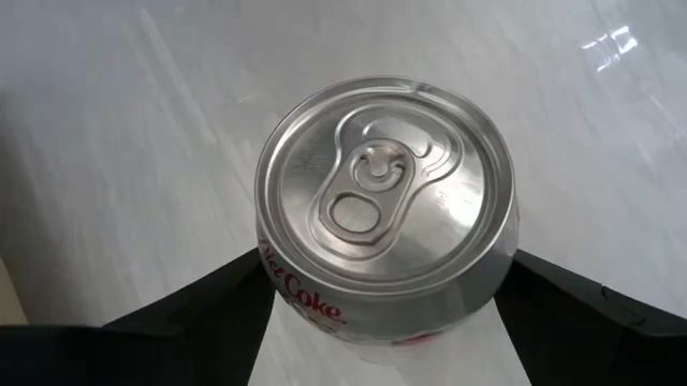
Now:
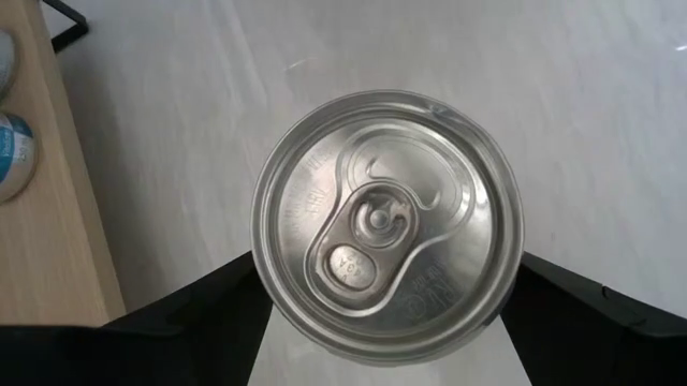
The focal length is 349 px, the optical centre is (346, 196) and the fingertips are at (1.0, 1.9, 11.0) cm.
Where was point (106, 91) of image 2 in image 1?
[18, 161]
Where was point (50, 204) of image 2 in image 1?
out of view
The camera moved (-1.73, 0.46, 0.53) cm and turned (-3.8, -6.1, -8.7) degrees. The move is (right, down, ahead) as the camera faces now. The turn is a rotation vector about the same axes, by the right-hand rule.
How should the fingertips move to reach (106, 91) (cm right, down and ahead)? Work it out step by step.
Same point in image 1: (18, 161)
Lens distortion: small
With the camera's turn undone = (18, 161) rotated by (3.8, 6.1, 8.7) degrees = (88, 98)
Shift in x = 88 - 106 = -18 px
Pixels from centre = 88 - 346 = -258 px
Depth = (focal length * move right - pixels from centre * move ahead) / shift = (349 * (-1.73) - (-258) * 0.53) / (-18) = (-603.77 - (-136.74)) / (-18) = -467.03 / (-18) = 25.9 cm
Right of the camera ~ -18.1 cm
Down from the camera ~ -7.9 cm
Offset = (right, down, depth) - fingertips = (-18.1, -7.9, 25.9) - (1.0, 1.9, 11.0) = (-19.1, -9.8, 14.9) cm
If I closed now, would that point be between the fingertips? no
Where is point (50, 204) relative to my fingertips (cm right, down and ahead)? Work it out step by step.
Same point in image 1: out of view, so can't triangulate
Depth by eye ~ 19.0 cm
Right of the camera ~ -16.4 cm
Down from the camera ~ 0.4 cm
Offset = (right, down, depth) - fingertips = (-16.4, 0.4, 19.0) - (1.0, 1.9, 11.0) = (-17.4, -1.5, 8.0) cm
If I closed now, would that point be between the fingertips? no
